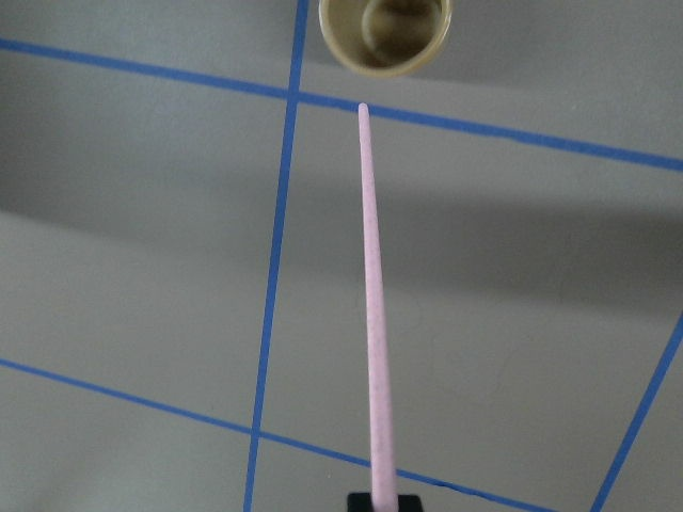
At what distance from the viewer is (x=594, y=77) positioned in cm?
40.3

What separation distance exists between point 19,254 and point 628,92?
0.646 metres

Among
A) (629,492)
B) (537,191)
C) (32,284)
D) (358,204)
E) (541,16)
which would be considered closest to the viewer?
(541,16)

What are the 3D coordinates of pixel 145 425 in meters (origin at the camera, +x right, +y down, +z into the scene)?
(-0.250, 0.217, 0.627)

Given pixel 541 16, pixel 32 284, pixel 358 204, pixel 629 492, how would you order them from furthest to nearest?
pixel 32 284 → pixel 629 492 → pixel 358 204 → pixel 541 16

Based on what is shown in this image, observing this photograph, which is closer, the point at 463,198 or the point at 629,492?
the point at 463,198

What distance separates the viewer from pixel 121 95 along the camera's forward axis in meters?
0.484

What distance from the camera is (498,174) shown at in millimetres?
443

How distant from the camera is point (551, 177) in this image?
1.430 feet

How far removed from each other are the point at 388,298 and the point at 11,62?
45.0 centimetres

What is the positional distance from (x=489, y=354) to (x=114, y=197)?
1.394 feet

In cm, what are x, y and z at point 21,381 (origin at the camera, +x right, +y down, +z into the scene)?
(-41.8, 16.6, 64.1)

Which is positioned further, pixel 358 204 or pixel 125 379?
pixel 125 379

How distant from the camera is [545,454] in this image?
53.2 cm

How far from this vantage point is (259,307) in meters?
0.537

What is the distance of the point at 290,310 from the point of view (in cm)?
53.1

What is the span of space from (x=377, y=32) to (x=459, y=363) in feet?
1.082

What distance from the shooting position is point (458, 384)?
52.4cm

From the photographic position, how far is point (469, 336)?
0.503m

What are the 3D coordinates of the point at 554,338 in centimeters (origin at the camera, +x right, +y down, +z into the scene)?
(20.8, 8.3, 48.5)

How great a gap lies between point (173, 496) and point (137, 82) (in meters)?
0.527

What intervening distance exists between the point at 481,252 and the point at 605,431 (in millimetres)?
235

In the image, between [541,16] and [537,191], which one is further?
[537,191]
